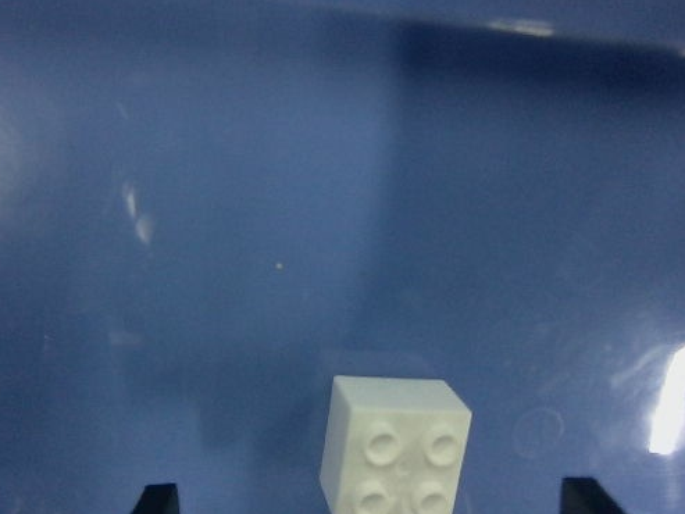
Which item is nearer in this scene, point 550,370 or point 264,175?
point 264,175

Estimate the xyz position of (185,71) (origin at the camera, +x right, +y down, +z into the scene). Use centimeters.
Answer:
(-3.5, -4.2, 14.5)

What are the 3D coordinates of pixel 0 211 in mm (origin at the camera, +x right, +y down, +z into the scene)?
(-77, -10, 143)

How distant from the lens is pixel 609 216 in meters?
0.178

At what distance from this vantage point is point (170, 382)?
162mm

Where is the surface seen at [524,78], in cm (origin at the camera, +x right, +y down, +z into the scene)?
(4.5, -4.4, 16.3)

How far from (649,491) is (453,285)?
0.100m

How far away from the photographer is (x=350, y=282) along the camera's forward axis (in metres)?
0.166

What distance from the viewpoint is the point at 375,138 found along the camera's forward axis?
158 millimetres

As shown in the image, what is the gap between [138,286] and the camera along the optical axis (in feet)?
0.506

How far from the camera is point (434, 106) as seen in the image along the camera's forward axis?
0.523 feet

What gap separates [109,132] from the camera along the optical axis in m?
0.144

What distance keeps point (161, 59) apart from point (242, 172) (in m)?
0.031

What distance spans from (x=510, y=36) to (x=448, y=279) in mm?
62

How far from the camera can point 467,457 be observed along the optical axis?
0.187m

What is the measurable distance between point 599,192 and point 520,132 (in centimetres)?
2.9

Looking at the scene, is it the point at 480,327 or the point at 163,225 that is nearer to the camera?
the point at 163,225

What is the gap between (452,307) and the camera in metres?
0.174

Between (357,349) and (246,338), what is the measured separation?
30mm

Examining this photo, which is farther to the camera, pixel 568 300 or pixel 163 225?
pixel 568 300

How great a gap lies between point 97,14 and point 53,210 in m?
0.044
